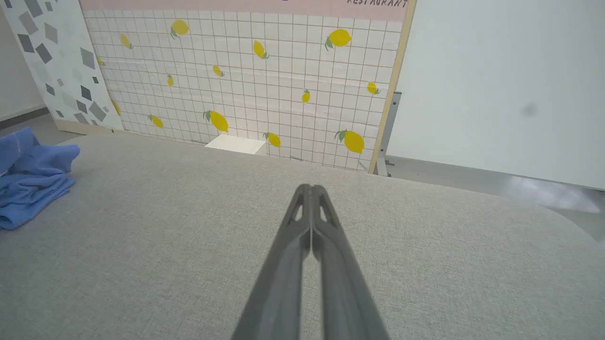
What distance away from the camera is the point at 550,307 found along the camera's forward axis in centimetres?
23.2

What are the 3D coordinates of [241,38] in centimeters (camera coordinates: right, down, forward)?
(-20.7, -44.6, 79.0)

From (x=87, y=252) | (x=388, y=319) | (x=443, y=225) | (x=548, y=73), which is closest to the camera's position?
(x=388, y=319)

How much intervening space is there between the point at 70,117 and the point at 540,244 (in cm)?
184.3

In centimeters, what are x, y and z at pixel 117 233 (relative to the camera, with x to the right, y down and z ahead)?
(-22.1, 7.6, 27.5)

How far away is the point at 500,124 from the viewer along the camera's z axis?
0.871m

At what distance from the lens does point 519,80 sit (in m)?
0.785

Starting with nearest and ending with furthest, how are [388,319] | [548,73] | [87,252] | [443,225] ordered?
[388,319] < [87,252] < [443,225] < [548,73]

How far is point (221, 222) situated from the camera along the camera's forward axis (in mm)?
299

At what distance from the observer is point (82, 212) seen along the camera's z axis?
0.301m

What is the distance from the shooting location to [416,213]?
34.1 centimetres

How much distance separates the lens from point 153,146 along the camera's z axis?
471 millimetres

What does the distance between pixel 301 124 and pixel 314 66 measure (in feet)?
0.701

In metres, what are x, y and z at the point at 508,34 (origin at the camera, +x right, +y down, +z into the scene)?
(0.667, -0.437, 0.728)

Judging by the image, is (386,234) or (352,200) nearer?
(386,234)

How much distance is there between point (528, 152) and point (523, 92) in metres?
0.251

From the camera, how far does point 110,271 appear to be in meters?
0.231

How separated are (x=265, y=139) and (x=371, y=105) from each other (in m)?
0.433

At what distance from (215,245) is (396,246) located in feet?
0.705

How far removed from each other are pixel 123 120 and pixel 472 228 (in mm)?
1401

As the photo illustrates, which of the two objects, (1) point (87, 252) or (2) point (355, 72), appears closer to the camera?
(1) point (87, 252)

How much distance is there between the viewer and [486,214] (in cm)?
35.4

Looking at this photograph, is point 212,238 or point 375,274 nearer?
point 375,274
